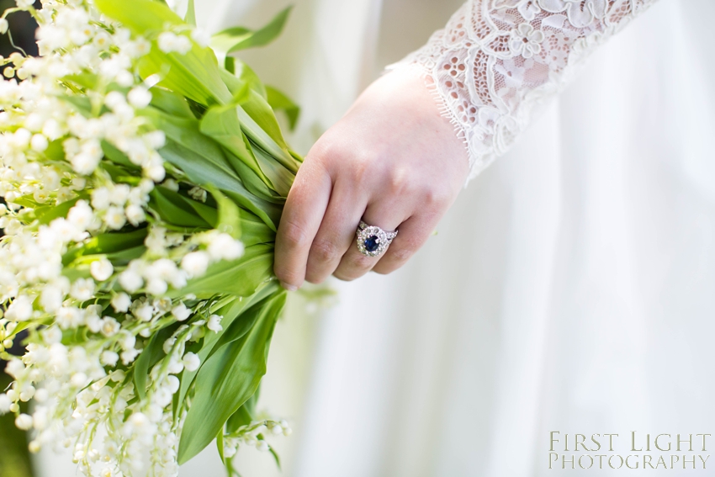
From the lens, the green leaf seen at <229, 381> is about 29.8 cm away.
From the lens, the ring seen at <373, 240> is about 29.0 cm away.
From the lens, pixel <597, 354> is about 38.1 cm away.
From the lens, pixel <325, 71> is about 38.9 cm away.
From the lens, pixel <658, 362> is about 38.1 cm away.
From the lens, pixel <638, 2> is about 30.5 cm away.
